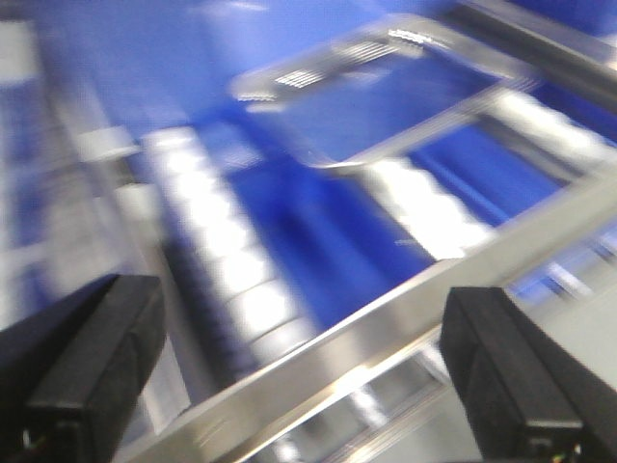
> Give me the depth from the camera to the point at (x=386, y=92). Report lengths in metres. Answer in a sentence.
The depth is 0.524 m.
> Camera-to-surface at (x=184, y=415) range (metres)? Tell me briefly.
Close to 0.250 m.
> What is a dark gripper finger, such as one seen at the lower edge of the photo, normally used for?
It is normally used for grasping and holding objects.
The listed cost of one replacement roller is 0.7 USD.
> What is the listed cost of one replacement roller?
The listed cost of one replacement roller is 0.7 USD.
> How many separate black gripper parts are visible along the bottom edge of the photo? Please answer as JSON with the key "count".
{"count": 2}
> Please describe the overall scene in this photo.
The photo shows a blurry, close view of a structure with silver metallic rails and bright blue surfaces. Rows of rounded white shapes run between the rails, and a plain greyish surface is visible at the lower right.
